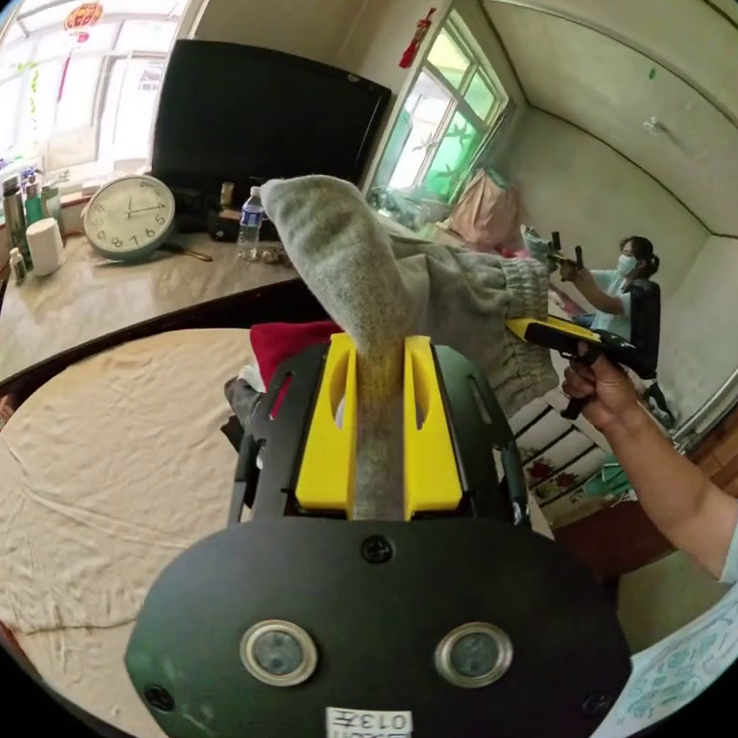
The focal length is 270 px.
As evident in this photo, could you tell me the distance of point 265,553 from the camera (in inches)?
1.92

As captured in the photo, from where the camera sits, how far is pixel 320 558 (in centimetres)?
4.9

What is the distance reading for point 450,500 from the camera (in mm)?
65

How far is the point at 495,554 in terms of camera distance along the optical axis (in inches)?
1.86

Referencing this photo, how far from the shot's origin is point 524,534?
5.0 cm

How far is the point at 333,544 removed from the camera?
0.051 m
